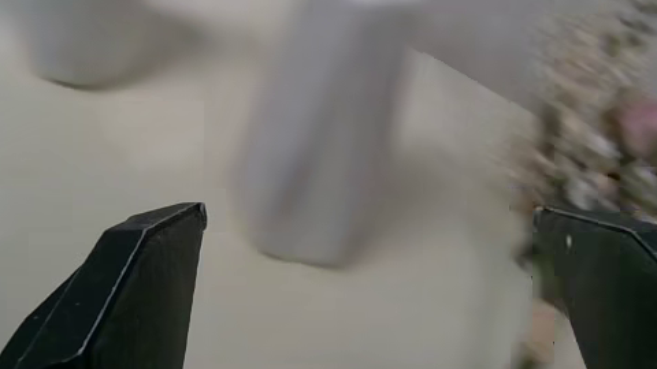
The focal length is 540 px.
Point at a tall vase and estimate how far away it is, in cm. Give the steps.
Pixel: (312, 166)
Opposite edges: (265, 82), (391, 120)
Span in pixels = √((391 − 265)² + (120 − 82)²) = 132 px
Real span ≈ 5.6 cm
Depth = focal length × real span / span in pixels = 540 × 5.6 / 132 = 22.9 cm
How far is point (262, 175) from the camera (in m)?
0.25
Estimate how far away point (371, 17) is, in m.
0.19
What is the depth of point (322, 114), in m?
0.22
